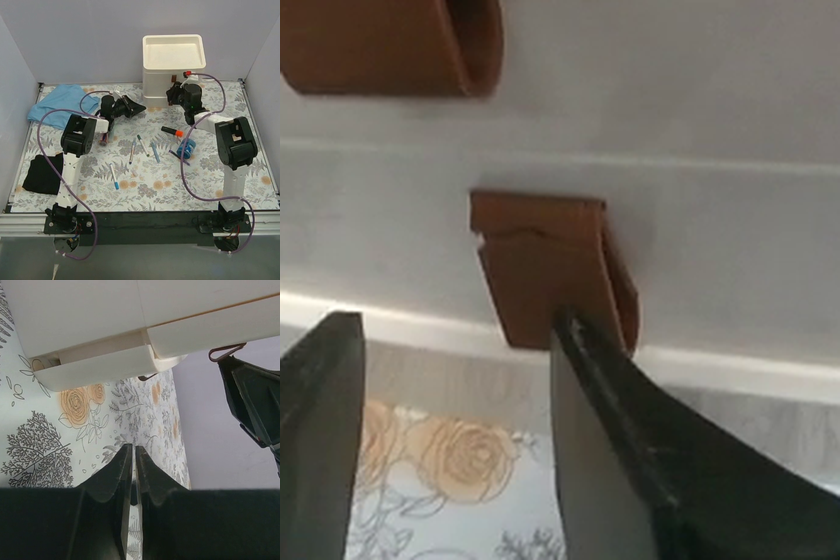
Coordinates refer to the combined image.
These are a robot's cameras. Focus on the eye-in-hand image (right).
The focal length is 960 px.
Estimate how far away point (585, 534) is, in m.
0.102
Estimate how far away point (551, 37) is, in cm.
10.0
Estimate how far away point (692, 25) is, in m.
0.093
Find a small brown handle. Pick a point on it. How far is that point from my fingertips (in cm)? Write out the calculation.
Where the fingertips would meet: pixel (454, 336), depth ≈ 14.9 cm
Small brown handle: pixel (548, 261), depth ≈ 14.1 cm
Ahead = object depth - fingertip depth = 14.1 - 14.9 = -0.8 cm
Right of the fingertips ≈ 1.4 cm
Down from the fingertips ≈ -1.2 cm
Straight-line distance = sqrt(ahead^2 + right^2 + down^2) = sqrt((-0.8)^2 + 1.4^2 + (-1.2)^2) = 2.0 cm
